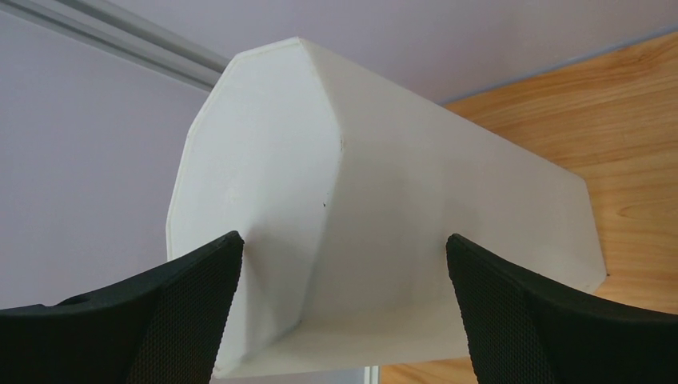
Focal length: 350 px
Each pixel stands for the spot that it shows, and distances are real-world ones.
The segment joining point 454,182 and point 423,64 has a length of 0.245 m.
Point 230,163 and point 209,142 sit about 0.023 m from each other.
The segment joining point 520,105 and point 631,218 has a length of 0.149 m.
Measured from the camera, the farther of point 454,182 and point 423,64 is point 423,64.
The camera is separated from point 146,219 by 0.318 m.
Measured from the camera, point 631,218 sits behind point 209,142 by 0.118 m.
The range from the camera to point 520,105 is 0.361 m.
